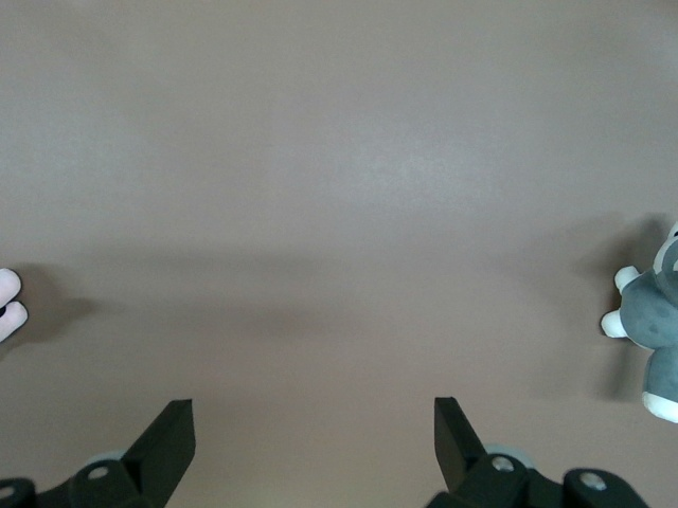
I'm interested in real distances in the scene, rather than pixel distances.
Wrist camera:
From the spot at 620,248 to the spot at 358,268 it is 40.1cm.
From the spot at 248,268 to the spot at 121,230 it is 20.0cm.
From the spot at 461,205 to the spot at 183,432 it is 54.5cm.
